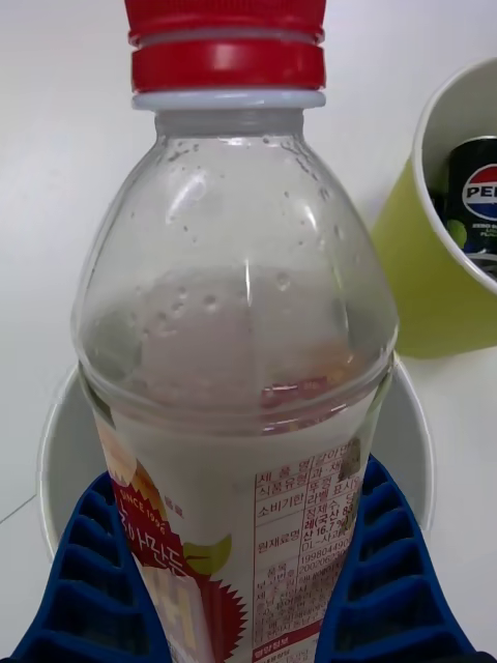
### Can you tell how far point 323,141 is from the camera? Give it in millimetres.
515 mm.

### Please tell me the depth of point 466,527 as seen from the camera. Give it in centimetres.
41.3 cm.

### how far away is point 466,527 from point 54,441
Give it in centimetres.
40.9 cm.

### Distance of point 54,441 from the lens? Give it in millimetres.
208 mm.

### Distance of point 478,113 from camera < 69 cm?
Yes.

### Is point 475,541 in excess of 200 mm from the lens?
Yes.

